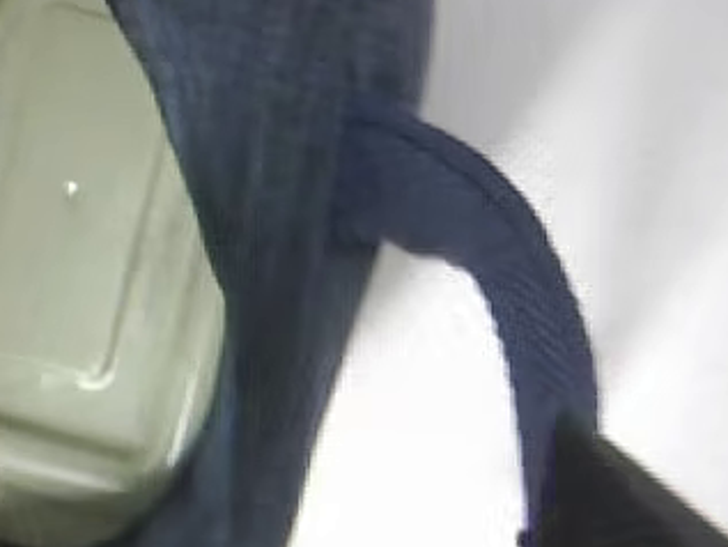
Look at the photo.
### At what distance from the camera does the spot at pixel (547, 538) appear? No need to be exact.
Roughly 5 inches.

### Find the real distance, not the image one, between the spot at pixel (361, 509) and the spot at pixel (79, 304). No need to be exact.
About 4 inches, straight-line.

### what is distance of the spot at pixel (361, 509) to the camera
No need to be exact.
Looks like 13 inches.

### The spot at pixel (660, 274) — depth? No need to be exact.
I'd say 12 inches.

### am i right that the spot at pixel (79, 304) is further from camera than the spot at pixel (485, 49)
no

### Where along the depth axis is the spot at pixel (579, 286), counting from the camera? No need to be exact.
12 inches.

### Estimate the distance that separates the spot at pixel (660, 274) and the spot at pixel (547, 538). No need to be exact.
About 8 inches apart.

### How far is the spot at pixel (426, 320) from where the picture was taken? No need to be exact.
Around 13 inches.

